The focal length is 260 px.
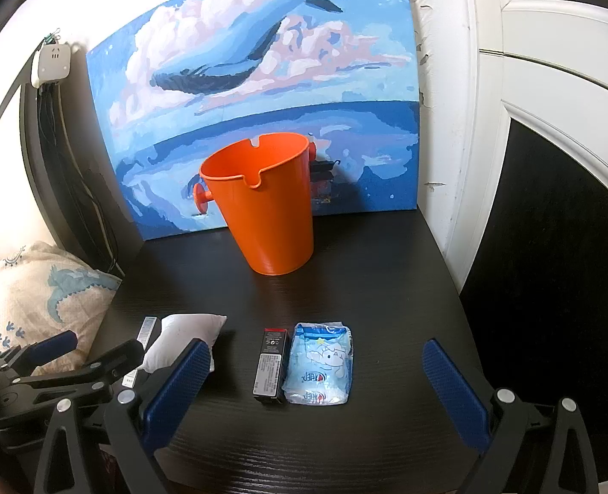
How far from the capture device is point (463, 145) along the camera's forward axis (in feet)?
1.132

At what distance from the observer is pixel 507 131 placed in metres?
0.229

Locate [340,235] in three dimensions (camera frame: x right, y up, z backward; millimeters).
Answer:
(51, 15, -360)

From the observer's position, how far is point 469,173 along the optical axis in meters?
0.348

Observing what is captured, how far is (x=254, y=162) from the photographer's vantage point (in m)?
0.322

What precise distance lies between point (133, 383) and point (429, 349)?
0.284 meters

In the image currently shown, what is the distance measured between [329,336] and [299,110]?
0.272 metres

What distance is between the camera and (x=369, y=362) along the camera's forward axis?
219 millimetres

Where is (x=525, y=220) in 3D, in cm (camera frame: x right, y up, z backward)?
(25.8, 3.9, -22.7)

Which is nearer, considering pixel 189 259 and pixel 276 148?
pixel 276 148

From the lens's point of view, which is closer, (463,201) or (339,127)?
(339,127)

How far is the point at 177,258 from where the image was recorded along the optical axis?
1.272ft

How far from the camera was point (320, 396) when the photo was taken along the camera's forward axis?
19.5 cm

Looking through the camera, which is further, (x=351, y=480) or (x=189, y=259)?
(x=189, y=259)

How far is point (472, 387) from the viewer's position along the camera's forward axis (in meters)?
0.062

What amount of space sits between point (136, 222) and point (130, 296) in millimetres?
152

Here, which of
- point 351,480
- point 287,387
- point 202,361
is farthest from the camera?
point 287,387

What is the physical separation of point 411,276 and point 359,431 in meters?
0.182

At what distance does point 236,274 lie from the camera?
33.6 cm

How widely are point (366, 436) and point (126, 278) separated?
1.397 ft

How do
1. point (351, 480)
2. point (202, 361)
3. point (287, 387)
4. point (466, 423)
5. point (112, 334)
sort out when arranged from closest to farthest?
point (466, 423)
point (202, 361)
point (351, 480)
point (287, 387)
point (112, 334)

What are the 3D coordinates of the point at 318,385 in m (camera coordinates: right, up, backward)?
(0.011, -0.117, -0.201)

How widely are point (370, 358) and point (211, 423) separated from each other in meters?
0.165
